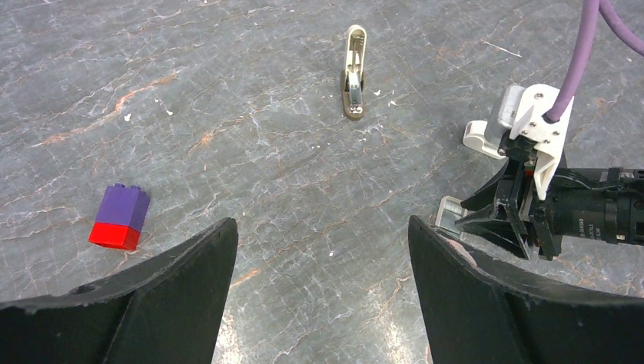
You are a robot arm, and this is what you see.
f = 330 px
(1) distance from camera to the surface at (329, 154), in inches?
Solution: Around 16.1 in
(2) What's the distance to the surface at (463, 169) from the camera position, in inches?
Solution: Around 16.8 in
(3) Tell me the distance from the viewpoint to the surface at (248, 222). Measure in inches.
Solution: Around 14.5 in
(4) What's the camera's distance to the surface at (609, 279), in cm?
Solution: Around 39.7 cm
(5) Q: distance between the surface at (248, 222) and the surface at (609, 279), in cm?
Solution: Around 44.0 cm
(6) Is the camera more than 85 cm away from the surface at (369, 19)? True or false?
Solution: False
